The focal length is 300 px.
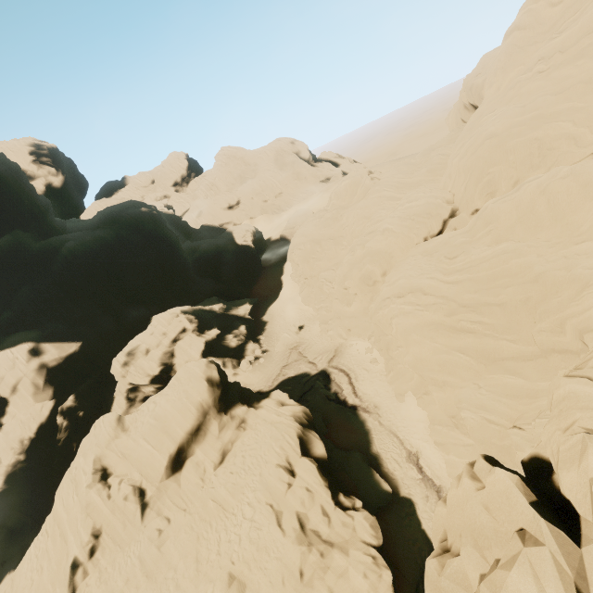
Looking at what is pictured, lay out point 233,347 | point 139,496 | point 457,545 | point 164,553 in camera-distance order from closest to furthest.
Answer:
point 457,545, point 164,553, point 139,496, point 233,347

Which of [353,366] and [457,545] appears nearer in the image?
[457,545]

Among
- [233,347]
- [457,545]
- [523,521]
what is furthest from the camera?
[233,347]

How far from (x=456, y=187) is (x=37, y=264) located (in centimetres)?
5994

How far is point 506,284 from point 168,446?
2557 cm

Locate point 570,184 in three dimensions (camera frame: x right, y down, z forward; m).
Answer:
(15.87, -6.47, 17.19)

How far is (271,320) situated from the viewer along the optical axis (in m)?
52.4

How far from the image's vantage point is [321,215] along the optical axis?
47969 millimetres

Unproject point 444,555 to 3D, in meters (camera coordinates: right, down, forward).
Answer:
(2.86, 5.02, 5.75)

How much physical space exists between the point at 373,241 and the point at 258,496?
24674 mm

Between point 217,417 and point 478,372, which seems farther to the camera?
point 217,417

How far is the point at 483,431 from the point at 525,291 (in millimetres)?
8842

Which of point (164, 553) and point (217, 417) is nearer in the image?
point (164, 553)

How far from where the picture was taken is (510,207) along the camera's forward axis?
20.2 m

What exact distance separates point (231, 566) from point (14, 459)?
108 ft

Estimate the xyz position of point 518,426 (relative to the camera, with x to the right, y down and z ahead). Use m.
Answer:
(12.20, 7.16, 16.30)

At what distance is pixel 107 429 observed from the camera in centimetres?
2291

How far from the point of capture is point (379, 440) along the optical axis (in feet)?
81.8

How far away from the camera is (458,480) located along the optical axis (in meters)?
7.11

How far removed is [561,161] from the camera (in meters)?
22.0

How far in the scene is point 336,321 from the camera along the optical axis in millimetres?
39156

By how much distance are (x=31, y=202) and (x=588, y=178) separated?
71.1m

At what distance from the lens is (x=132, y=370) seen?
120 ft
